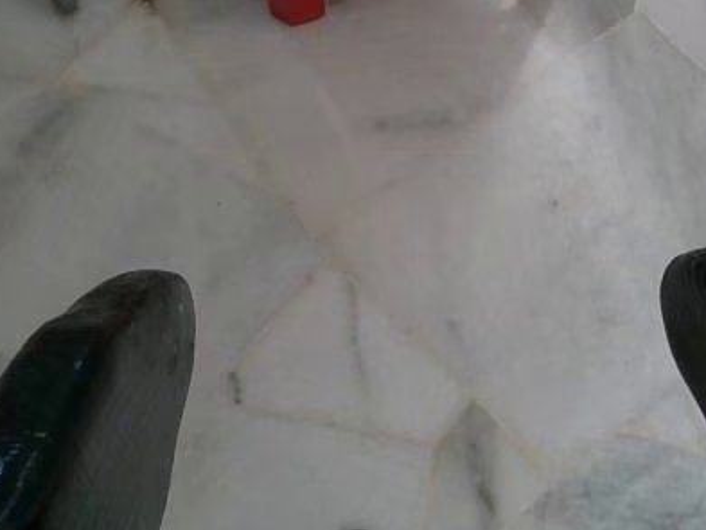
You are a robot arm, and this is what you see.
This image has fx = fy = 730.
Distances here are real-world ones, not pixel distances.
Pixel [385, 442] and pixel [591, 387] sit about 19.5 centimetres from each other.
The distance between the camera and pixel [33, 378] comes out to 6.7 centimetres.
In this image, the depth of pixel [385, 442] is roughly 67.6 centimetres.
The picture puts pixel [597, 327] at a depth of 67.1 centimetres.
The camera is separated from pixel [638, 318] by 66.7 centimetres.
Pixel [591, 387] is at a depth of 65.6 centimetres.
